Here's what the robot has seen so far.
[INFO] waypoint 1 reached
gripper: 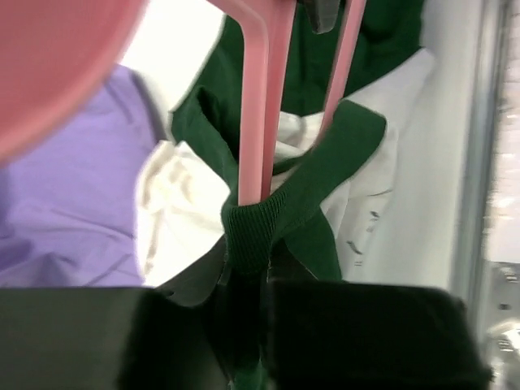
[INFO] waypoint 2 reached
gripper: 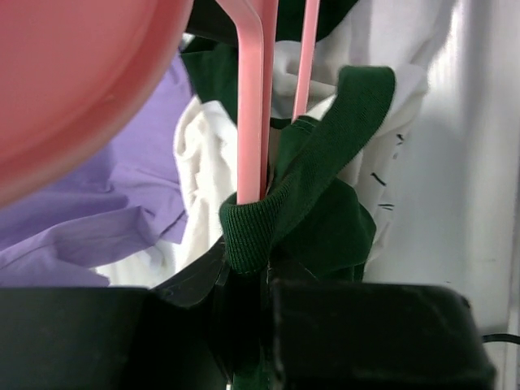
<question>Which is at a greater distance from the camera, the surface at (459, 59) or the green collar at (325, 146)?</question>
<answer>The surface at (459, 59).</answer>
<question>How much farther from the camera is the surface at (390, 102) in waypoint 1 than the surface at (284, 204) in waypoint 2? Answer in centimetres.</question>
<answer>12.3 centimetres.</answer>
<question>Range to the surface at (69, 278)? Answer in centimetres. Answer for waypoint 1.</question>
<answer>38.4 centimetres.</answer>
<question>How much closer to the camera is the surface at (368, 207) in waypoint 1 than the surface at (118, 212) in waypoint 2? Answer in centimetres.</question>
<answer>17.0 centimetres.</answer>
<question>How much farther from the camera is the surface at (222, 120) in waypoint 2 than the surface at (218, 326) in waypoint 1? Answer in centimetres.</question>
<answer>17.9 centimetres.</answer>
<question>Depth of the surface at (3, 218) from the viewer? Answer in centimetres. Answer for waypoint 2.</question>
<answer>35.0 centimetres.</answer>
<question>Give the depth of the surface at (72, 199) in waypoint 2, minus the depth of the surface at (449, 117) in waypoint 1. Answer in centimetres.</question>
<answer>17.2 centimetres.</answer>
